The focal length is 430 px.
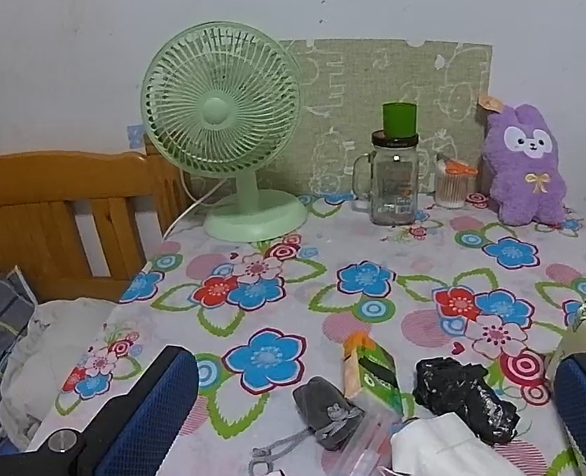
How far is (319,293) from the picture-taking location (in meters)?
0.523

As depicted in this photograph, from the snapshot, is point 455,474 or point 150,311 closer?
point 455,474

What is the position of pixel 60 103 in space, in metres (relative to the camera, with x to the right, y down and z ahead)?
(-0.501, -0.269, 0.782)

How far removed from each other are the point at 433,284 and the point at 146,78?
0.460 metres

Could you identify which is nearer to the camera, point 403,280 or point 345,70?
point 403,280

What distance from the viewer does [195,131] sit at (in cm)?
54.2

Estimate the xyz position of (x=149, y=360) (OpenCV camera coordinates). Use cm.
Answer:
(-15.8, 12.9, 43.4)

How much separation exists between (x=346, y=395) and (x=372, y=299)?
0.185m

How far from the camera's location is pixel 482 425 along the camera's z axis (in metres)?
0.296

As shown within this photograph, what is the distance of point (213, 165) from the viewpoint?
1.901 feet

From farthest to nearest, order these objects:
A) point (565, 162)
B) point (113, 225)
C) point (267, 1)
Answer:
point (113, 225)
point (565, 162)
point (267, 1)

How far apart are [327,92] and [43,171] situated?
2.043 ft

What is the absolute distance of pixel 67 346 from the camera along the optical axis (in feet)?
1.918

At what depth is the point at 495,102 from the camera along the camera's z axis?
67.2cm

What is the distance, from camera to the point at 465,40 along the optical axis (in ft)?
2.123

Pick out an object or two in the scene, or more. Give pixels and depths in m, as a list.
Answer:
- green board (407, 73): 0.691 m
- table (300, 297): 0.517 m

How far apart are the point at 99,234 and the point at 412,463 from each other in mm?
808

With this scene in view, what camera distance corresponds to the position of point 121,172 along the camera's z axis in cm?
79.5
